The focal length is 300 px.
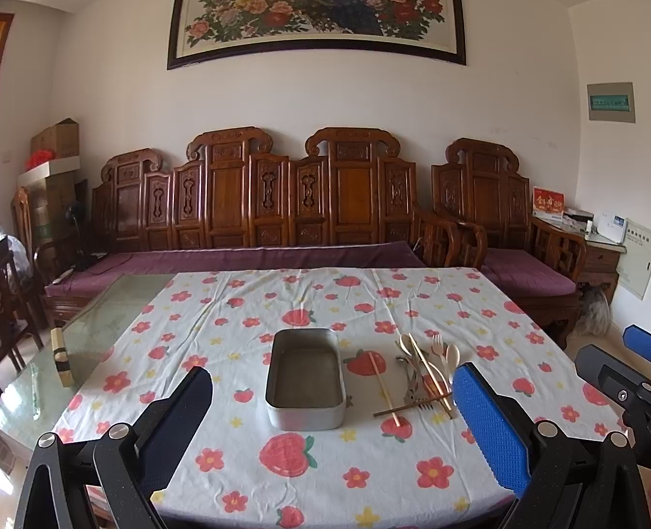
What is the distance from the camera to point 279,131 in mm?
1553

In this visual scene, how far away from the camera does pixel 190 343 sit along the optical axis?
0.610m

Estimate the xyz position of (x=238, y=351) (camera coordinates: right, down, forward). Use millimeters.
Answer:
(-184, 180, 589)

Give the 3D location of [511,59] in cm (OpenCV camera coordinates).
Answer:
(121.1, -139.4, 133.3)

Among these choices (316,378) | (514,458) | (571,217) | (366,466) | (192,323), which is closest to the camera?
(514,458)

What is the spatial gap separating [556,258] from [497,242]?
399mm

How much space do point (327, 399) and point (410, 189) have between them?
1.371 metres

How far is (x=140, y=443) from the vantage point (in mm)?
60

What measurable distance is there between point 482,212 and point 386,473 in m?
1.632

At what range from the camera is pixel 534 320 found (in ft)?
3.669

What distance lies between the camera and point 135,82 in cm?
138.9

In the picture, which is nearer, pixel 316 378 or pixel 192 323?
pixel 316 378

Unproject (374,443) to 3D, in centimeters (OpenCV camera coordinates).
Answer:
(7.1, 26.2, 37.9)

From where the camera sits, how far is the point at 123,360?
1.742 ft

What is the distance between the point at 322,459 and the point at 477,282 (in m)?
0.782

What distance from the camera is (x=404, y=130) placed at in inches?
60.87

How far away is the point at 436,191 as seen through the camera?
1587 mm

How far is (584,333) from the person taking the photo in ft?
4.266

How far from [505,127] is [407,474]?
1.956 metres

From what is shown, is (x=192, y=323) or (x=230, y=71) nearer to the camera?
(x=192, y=323)

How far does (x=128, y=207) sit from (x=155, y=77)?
86.7cm

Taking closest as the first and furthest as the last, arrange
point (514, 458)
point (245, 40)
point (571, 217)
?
point (514, 458), point (245, 40), point (571, 217)
